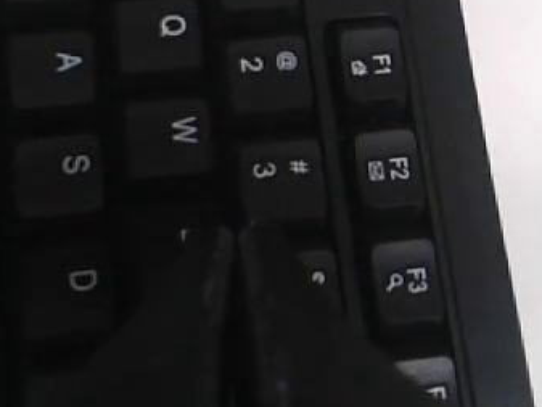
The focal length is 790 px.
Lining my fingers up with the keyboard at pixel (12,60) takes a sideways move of 3.8 cm to the left.
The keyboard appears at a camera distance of 13.7 cm.
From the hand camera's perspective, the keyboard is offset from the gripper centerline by 3.2 cm up.
